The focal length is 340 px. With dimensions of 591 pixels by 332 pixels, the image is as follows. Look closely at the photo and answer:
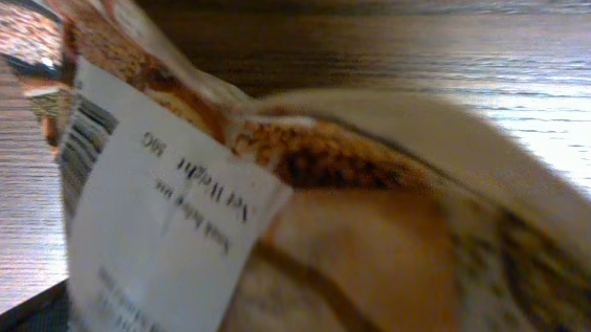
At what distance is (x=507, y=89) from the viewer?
7.1cm

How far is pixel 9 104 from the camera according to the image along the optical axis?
0.079 m

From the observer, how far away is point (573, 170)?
0.081 m

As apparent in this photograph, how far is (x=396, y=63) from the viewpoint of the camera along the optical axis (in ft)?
0.229

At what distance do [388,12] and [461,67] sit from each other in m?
0.019

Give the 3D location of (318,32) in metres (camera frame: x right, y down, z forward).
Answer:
(0.004, -0.026, 0.067)

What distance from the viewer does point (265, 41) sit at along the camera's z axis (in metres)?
0.069

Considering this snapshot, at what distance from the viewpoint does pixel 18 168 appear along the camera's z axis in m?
0.089

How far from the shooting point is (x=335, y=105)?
0.240ft

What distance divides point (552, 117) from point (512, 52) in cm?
1.9

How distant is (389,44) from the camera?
0.223ft

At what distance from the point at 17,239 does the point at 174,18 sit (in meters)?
0.089

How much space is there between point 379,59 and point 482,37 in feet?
0.065

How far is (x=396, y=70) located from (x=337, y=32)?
1.4cm

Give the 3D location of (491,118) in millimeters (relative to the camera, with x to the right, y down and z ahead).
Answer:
(43, -10, 75)

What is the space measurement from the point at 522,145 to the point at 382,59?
0.128 feet

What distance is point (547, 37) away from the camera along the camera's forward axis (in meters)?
0.066

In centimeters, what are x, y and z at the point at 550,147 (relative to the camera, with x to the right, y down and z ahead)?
(5.9, -0.4, 7.8)

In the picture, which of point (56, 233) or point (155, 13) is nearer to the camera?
point (155, 13)

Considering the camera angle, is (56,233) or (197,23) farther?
(56,233)

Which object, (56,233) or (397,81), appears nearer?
(397,81)
